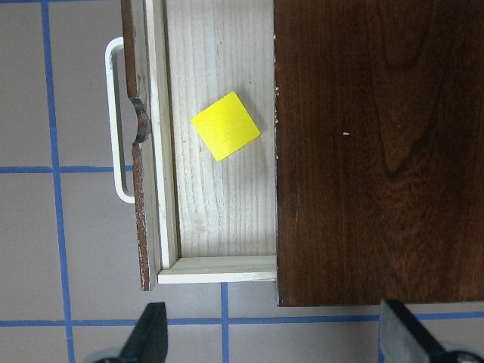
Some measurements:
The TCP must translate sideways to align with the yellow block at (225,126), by 0.031 m left.
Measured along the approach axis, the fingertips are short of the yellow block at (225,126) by 0.185 m.
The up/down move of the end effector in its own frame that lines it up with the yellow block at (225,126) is 0.091 m up.
